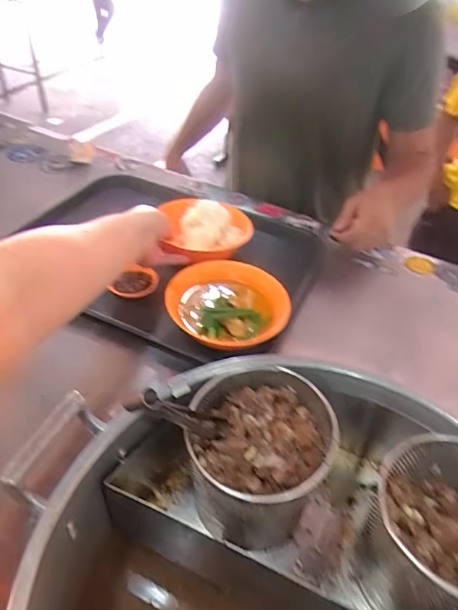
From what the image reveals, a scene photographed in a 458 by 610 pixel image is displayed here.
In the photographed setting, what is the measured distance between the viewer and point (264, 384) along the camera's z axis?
51.1cm

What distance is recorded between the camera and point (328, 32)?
0.68 m

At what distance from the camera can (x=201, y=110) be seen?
109.4 centimetres

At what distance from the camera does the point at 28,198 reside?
998 mm

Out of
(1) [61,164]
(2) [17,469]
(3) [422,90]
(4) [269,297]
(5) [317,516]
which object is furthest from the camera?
(1) [61,164]

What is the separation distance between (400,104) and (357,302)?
460mm

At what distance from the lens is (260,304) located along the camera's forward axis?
67.7 centimetres

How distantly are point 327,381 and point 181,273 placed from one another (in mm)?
250

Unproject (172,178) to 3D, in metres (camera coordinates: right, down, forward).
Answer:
(-0.118, -0.262, 0.933)

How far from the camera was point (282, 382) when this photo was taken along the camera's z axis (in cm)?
50.8

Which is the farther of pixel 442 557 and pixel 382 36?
pixel 382 36

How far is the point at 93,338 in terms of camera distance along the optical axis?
593 millimetres

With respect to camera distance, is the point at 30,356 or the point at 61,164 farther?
the point at 61,164

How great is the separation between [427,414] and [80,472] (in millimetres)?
359

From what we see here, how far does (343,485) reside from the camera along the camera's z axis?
56.7cm

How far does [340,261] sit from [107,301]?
385 mm

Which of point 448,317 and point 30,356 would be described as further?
point 448,317

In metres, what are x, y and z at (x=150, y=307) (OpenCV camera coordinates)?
(-0.111, 0.004, 0.635)

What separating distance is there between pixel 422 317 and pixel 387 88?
0.46 meters

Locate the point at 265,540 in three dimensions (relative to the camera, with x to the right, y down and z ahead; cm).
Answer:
(4.1, 26.1, 49.9)

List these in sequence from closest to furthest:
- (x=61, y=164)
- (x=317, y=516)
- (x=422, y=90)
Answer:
1. (x=317, y=516)
2. (x=422, y=90)
3. (x=61, y=164)

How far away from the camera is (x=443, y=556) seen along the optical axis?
444 mm

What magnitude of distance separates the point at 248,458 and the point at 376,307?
15.60 inches
